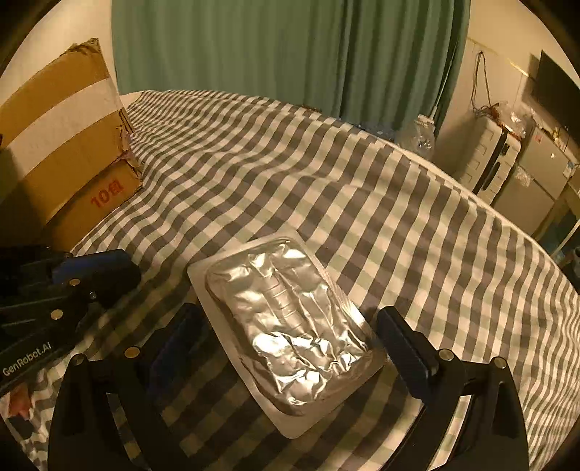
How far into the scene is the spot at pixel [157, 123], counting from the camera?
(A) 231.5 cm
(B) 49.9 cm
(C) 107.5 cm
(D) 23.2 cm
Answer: (D) 23.2 cm
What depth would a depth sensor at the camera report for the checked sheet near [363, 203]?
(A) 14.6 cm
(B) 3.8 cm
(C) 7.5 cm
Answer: (A) 14.6 cm
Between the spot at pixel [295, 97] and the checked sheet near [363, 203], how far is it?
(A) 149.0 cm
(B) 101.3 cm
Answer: (A) 149.0 cm
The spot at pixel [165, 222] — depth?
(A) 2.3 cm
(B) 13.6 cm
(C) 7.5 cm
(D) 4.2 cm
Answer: (B) 13.6 cm
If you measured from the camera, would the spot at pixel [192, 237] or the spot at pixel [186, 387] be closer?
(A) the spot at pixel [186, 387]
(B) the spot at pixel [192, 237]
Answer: (A) the spot at pixel [186, 387]
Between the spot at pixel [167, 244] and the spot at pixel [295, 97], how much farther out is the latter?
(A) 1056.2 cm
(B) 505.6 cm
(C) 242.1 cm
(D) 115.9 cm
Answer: (D) 115.9 cm
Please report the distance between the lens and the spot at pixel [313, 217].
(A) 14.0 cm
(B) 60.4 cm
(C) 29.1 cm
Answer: (A) 14.0 cm
